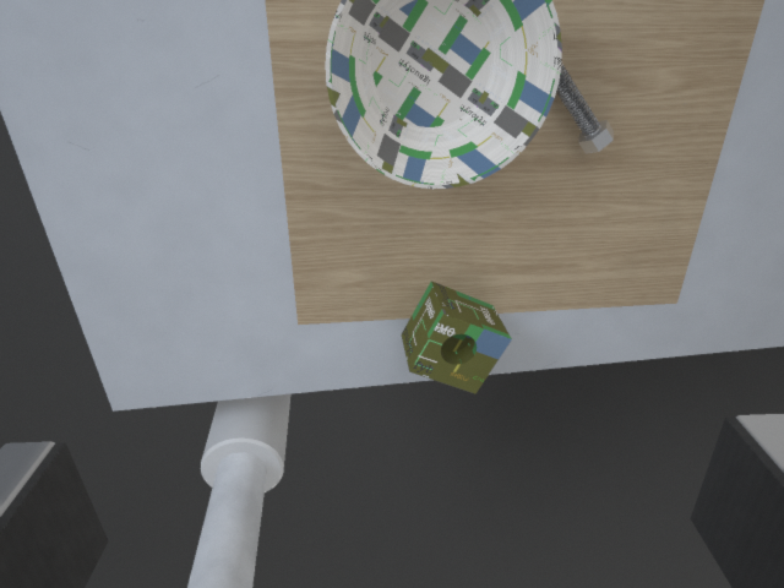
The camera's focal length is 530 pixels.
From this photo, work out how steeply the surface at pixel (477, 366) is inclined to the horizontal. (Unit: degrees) 0 degrees
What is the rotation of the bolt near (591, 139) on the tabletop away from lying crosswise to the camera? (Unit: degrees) 50 degrees
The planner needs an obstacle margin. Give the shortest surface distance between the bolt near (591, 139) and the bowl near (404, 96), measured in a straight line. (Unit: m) 0.03 metres
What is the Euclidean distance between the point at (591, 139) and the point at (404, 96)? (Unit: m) 0.16 metres
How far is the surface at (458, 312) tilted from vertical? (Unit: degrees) 1 degree
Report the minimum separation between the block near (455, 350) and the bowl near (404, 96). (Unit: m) 0.11 metres
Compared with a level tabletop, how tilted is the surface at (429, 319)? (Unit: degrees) 90 degrees
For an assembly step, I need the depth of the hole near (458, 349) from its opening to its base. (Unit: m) 0.02 metres
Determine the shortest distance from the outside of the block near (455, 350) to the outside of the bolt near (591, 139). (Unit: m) 0.17 metres
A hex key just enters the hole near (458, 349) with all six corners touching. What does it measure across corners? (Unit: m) 0.03 metres
